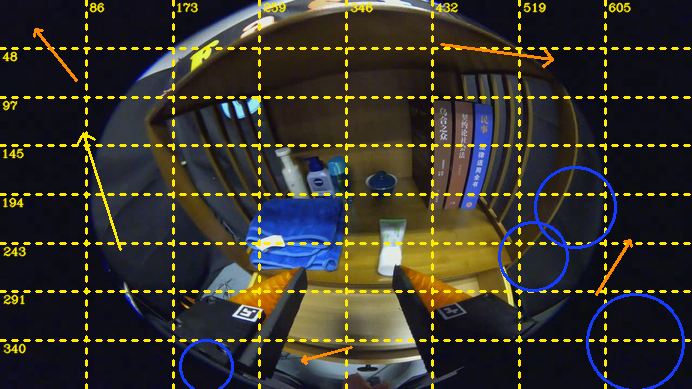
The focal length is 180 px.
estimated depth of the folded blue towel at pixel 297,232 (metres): 0.30
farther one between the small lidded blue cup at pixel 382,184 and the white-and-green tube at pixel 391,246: small lidded blue cup
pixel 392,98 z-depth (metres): 0.36
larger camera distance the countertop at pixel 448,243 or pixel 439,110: countertop at pixel 448,243
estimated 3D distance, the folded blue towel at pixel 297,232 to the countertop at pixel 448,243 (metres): 0.29
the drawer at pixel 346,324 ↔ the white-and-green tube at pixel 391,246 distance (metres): 0.21
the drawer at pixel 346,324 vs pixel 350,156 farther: pixel 350,156
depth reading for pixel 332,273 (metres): 0.29
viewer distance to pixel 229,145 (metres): 0.28
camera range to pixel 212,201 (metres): 0.99
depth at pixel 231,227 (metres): 1.16
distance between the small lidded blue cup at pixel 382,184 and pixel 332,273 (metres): 0.25
